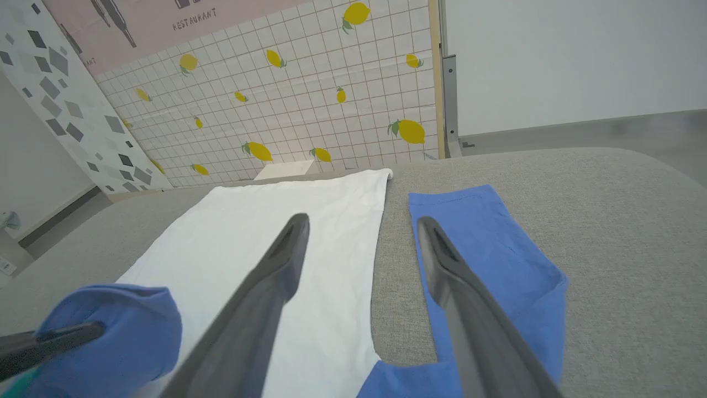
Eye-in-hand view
Operator: How far is point [161, 100] from where the picture was taken?
Robot: 102.5 cm
Operator: Is point [632, 236] nearer to the point the photo was taken from than point [397, 131]? Reply YES or NO.
Robot: YES
Operator: Measure point [615, 72] to point [181, 77], straight line.
Robot: 145.2 cm
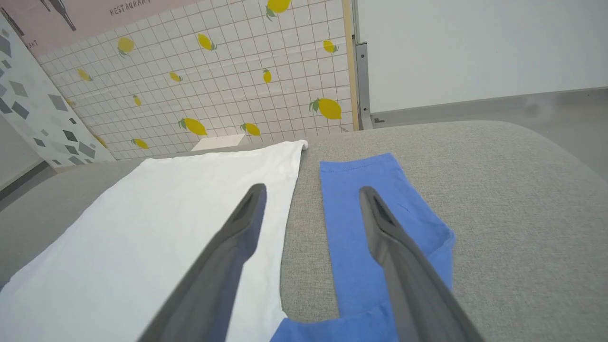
Operator: How far is point [452, 43] from where the picture was taken?
Robot: 86.4 cm
Operator: Is point [80, 281] nearer to the point the photo was taken from than point [420, 20]? Reply YES or NO.
Robot: YES
Operator: Measure point [53, 120] to point [80, 281], straight line.
Robot: 135.5 cm
